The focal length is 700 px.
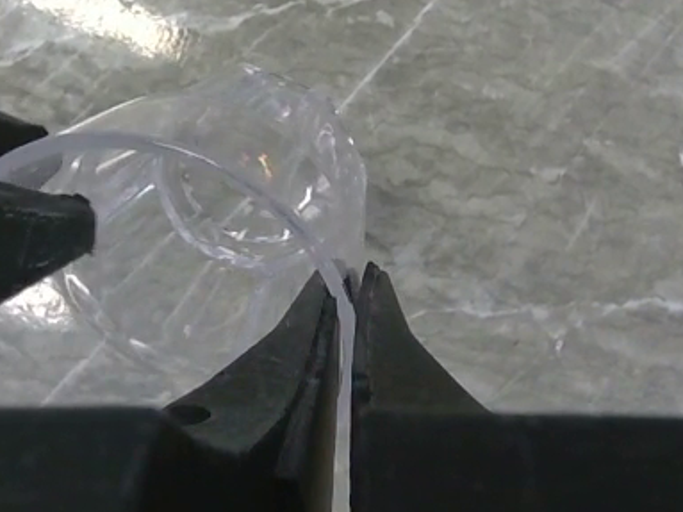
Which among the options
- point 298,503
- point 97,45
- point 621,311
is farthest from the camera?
point 621,311

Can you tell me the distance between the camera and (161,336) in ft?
1.023

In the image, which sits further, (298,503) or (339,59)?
(339,59)

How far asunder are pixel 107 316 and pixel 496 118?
0.194 m

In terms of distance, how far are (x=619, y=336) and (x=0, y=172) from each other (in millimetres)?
289

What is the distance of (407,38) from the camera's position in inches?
12.12

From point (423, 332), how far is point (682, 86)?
0.172m

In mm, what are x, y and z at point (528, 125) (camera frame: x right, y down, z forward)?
(87, -61, 320)

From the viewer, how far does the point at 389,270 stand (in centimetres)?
32.3

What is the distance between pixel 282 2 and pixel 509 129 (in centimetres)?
11.7

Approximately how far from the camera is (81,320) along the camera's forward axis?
1.017 feet

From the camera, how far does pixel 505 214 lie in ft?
1.067

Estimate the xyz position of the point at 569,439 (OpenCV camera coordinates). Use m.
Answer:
(0.011, 0.009, 0.033)

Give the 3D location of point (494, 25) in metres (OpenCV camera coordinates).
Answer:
(0.070, -0.105, 0.311)

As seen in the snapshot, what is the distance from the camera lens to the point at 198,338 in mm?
312

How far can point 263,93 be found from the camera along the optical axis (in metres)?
0.300

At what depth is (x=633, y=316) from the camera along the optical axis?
1.117 feet

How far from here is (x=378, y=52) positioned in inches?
12.10

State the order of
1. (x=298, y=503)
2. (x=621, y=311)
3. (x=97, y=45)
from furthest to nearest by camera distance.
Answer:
(x=621, y=311)
(x=97, y=45)
(x=298, y=503)

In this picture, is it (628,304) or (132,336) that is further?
(628,304)

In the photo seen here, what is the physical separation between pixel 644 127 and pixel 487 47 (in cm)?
8.7

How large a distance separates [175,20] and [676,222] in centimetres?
25.3
